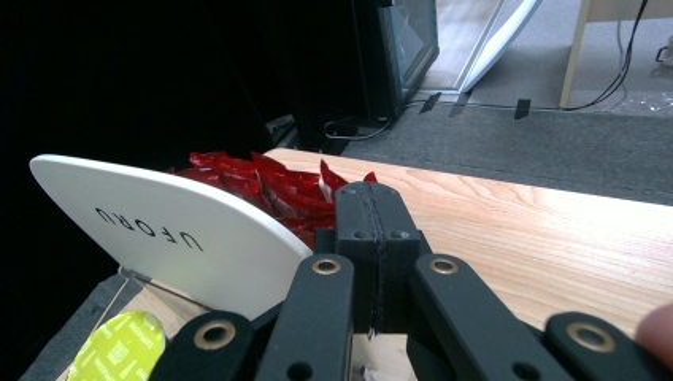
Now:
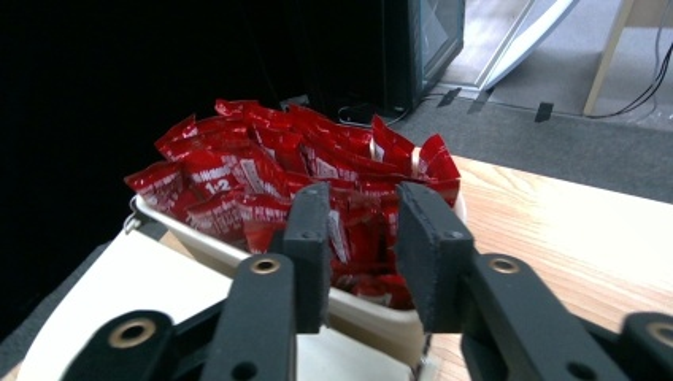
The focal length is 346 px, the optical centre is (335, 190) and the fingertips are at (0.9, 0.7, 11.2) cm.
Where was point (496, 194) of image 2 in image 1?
[460, 202]
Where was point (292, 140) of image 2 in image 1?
[255, 186]
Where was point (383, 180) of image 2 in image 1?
[327, 217]
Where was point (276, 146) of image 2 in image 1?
[243, 191]
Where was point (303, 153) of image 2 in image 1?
[267, 193]
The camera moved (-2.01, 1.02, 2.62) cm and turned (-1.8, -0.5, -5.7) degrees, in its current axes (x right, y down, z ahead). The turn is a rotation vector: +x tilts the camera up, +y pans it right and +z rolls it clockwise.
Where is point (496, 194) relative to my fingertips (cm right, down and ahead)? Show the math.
In image 1: (460, 202)
Lens distortion: small
With the camera's turn undone = (460, 202) rotated by (1.8, 0.5, 5.7) degrees = (462, 204)
Parallax in x = 462 - 496 = -34 px
Pixels from centre = 462 - 335 = 127 px
Depth = (focal length · move right - pixels from centre · move ahead) / parallax = (346 · (-2.01) - 127 · 2.62) / (-34) = (-695.46 - 332.74) / (-34) = -1028.2 / (-34) = 30.2 cm
Right of the camera = (x - centre x) · depth / focal length = (496 - 335) · 30.2 / 346 = 14.1 cm
Down from the camera = (y - centre y) · depth / focal length = (194 - 190) · 30.2 / 346 = 0.3 cm
From the fingertips = (right, down, depth) - fingertips = (14.1, 0.3, 30.2) - (0.9, 0.7, 11.2) = (13.2, -0.4, 19.0) cm
If I closed now, would that point be between the fingertips? no
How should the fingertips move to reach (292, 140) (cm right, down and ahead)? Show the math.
In image 1: (255, 186)
Lens distortion: small
With the camera's turn undone = (255, 186) rotated by (1.8, 0.5, 5.7) degrees = (259, 167)
Parallax in x = 259 - 292 = -33 px
Pixels from centre = 259 - 335 = -76 px
Depth = (focal length · move right - pixels from centre · move ahead) / parallax = (346 · (-2.01) - (-76) · 2.62) / (-33) = (-695.46 - (-199.12)) / (-33) = -496.34 / (-33) = 15.0 cm
Right of the camera = (x - centre x) · depth / focal length = (292 - 335) · 15.0 / 346 = -1.9 cm
Down from the camera = (y - centre y) · depth / focal length = (140 - 190) · 15.0 / 346 = -2.2 cm
From the fingertips = (right, down, depth) - fingertips = (-1.9, -2.2, 15.0) - (0.9, 0.7, 11.2) = (-2.8, -2.9, 3.8) cm
If I closed now, would that point be between the fingertips? no
